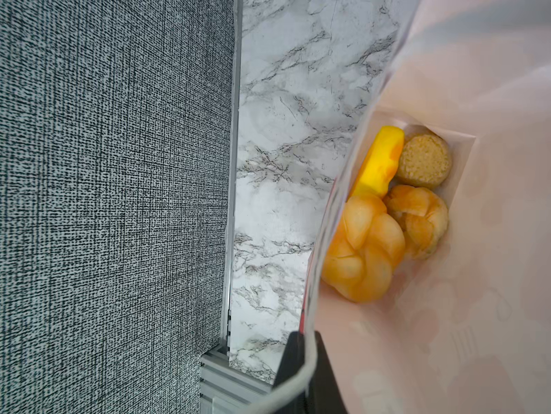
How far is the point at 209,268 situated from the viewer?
0.473 meters

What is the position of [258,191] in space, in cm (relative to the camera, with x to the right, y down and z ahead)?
(-2.5, -2.3, 39.6)

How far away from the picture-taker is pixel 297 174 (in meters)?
0.359

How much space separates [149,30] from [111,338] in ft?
1.330

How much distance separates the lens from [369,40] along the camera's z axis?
308mm

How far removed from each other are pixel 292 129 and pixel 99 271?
1.053ft

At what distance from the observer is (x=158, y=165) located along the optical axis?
38.0 centimetres

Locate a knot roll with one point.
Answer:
(363,250)

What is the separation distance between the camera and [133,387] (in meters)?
0.364

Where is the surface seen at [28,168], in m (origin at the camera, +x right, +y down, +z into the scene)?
(-0.251, -0.037, 0.268)

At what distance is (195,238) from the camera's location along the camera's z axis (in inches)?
17.39

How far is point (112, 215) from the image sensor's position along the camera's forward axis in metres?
0.333

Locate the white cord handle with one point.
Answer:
(284, 391)

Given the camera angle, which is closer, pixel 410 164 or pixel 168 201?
pixel 410 164

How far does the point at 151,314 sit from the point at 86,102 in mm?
287

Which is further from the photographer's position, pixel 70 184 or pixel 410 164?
pixel 70 184

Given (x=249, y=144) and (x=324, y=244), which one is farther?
(x=249, y=144)

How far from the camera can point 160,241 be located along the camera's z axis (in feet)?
1.277

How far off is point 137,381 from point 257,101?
1.477 feet

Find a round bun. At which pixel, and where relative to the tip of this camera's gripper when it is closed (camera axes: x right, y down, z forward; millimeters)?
(424, 161), offset (123, -90, 101)
